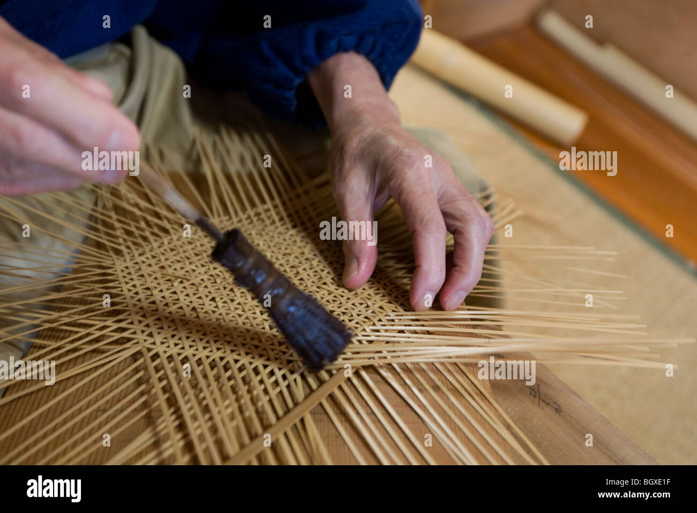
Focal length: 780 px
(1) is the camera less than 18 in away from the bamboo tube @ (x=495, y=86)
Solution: nope
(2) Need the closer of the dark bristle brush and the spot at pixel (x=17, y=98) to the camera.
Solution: spot at pixel (x=17, y=98)
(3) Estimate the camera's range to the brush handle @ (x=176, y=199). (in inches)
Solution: 15.7
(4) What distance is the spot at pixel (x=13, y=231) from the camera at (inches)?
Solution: 19.8
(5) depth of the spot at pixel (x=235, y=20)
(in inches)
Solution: 26.1
